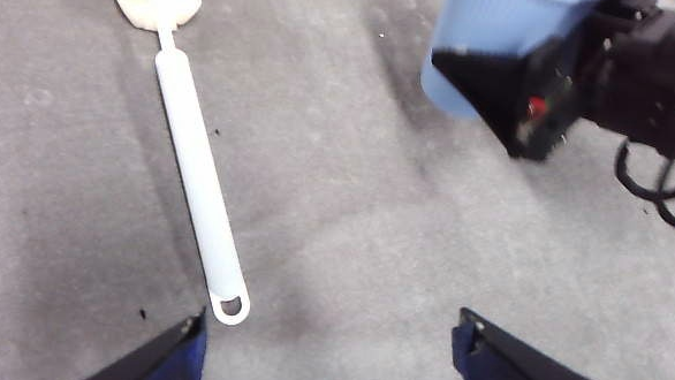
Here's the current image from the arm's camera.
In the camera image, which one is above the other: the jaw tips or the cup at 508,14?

The cup at 508,14

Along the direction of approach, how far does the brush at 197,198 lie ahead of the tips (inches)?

6 in

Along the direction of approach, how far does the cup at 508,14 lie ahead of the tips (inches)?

7 in

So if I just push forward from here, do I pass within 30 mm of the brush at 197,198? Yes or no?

No

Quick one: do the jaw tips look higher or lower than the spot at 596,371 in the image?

Higher

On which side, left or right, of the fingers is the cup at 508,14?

Right

